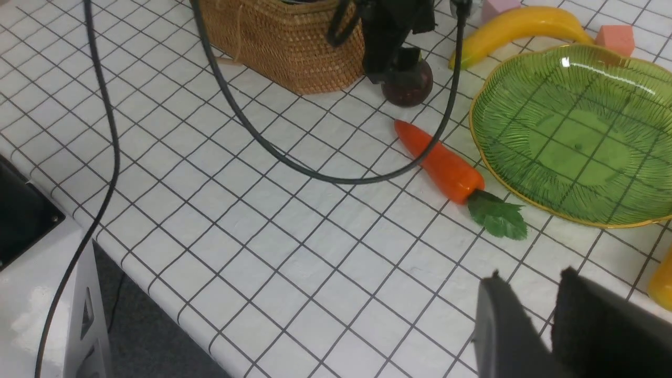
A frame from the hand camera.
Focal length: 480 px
[INFO] the orange toy carrot at [455, 176] depth (metres): 0.499
[INFO] the pink cube at [615, 38] grip opening (metres): 0.043
